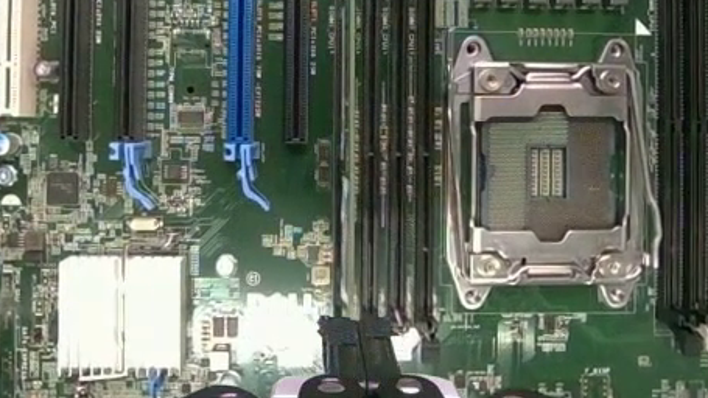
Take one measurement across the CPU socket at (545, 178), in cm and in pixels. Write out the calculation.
Physical size ≈ 8.3 cm
Edge pixels: (543, 63), (547, 284)
Apparent size = √((547 − 543)² + (284 − 63)²) = 221 px
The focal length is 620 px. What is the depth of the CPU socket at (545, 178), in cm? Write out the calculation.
Distance from the camera = focal length × physical size ÷ apparent size = 620 × 8.3 ÷ 221 = 23.3 cm
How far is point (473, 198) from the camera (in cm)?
23.0
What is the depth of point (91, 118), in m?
0.229
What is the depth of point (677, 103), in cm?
23.4
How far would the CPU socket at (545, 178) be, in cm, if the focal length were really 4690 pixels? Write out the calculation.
Distance from the camera = focal length × physical size ÷ apparent size = 4690 × 8.3 ÷ 221 = 176.1 cm
